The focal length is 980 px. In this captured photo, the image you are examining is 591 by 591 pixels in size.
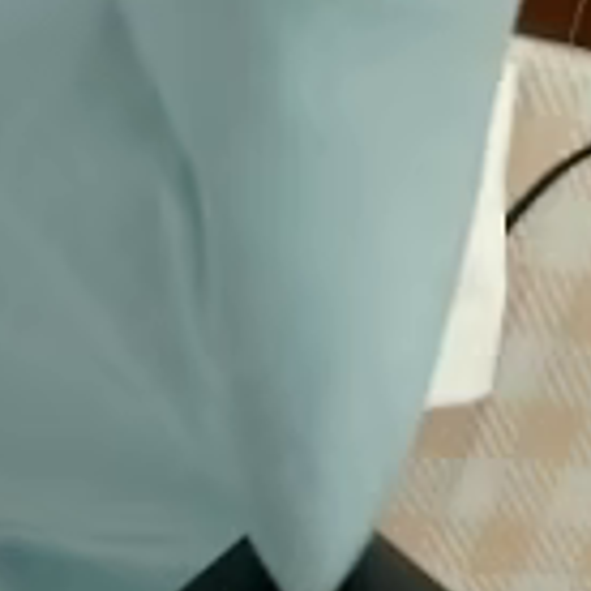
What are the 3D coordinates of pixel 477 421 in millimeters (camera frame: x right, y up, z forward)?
(92, -64, 494)

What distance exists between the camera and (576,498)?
0.53 metres

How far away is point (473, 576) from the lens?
52.5 cm

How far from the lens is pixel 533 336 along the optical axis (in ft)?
1.60

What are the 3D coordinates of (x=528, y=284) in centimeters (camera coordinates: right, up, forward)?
(11.4, 0.5, 47.9)

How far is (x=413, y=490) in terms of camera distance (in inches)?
19.46

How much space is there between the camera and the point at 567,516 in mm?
535

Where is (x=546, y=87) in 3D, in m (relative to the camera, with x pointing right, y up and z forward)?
(0.114, 0.094, 0.449)

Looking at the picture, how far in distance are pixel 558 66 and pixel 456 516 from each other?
0.753 feet

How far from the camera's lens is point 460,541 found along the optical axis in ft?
1.69

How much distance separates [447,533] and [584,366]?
113mm

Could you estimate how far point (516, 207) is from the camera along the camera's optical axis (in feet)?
1.52

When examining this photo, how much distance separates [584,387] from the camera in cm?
51.1

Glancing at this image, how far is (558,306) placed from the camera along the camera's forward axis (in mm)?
489
